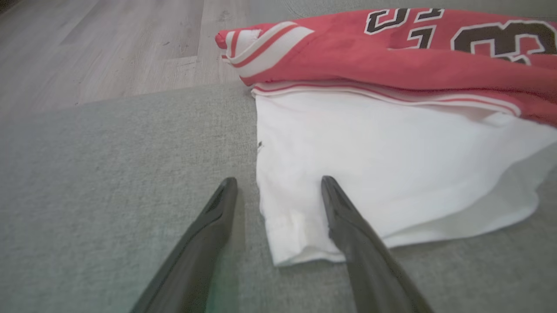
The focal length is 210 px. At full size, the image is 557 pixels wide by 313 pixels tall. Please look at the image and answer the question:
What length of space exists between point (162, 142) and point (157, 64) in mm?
918

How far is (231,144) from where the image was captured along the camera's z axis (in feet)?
0.43

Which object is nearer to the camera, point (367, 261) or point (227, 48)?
point (367, 261)

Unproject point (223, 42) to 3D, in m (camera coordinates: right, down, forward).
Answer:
(-0.042, -0.093, 0.158)

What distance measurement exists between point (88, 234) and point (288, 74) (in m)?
0.15

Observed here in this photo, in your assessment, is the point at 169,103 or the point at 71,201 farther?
the point at 169,103

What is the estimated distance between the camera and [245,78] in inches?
6.26

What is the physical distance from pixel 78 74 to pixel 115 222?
1.12 m

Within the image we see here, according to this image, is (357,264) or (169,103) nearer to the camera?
(357,264)

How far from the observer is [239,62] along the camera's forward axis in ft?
0.50

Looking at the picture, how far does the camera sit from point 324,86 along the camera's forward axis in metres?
0.15

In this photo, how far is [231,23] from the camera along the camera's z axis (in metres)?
1.04

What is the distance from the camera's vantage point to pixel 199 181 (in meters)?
0.12

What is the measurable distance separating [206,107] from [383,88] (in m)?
0.13

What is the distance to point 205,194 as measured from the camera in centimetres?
11.2

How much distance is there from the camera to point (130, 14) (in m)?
1.15

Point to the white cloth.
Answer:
(391, 144)

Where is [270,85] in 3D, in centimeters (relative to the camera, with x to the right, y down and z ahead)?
(-0.6, -6.0, 15.9)
